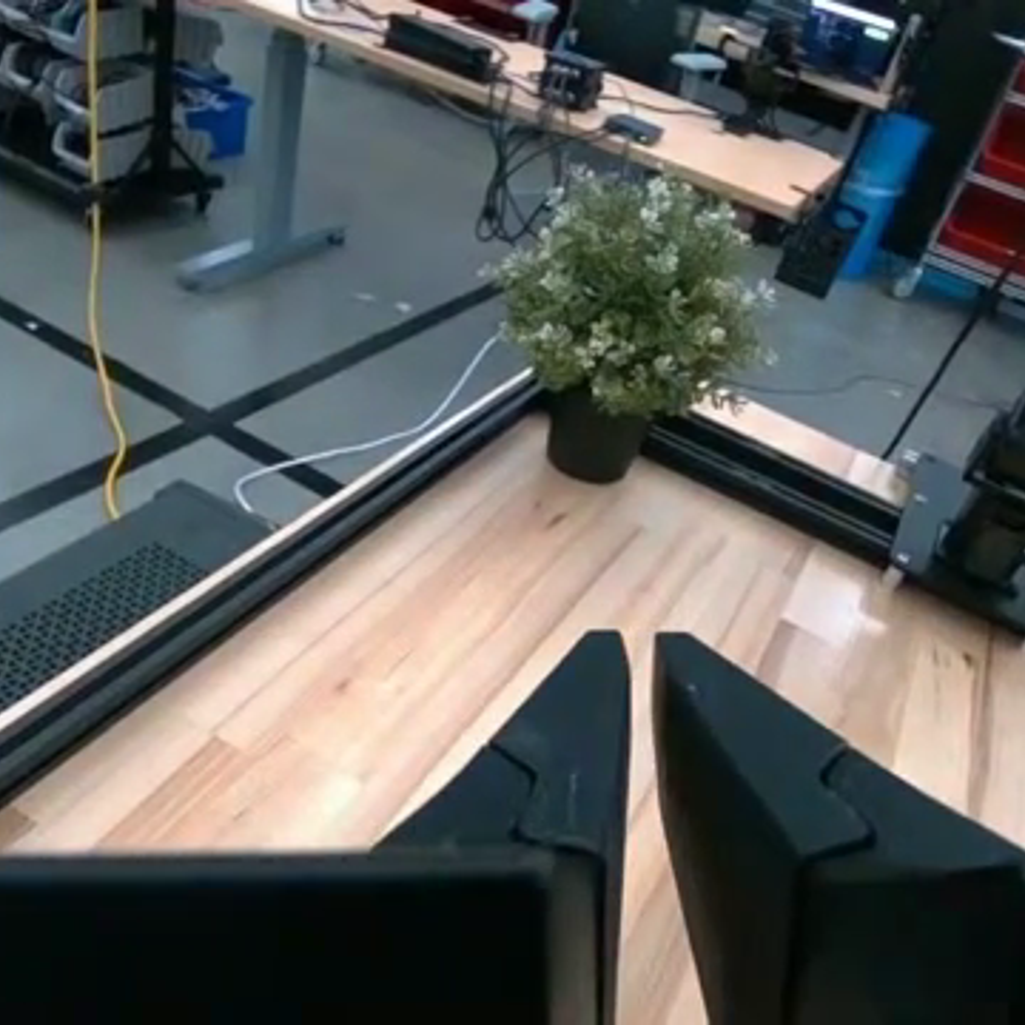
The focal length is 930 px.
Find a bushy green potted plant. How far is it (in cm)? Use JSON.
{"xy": [630, 300], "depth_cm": 58.2}
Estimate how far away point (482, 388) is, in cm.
256.3
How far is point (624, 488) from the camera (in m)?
0.701
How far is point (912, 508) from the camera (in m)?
0.738
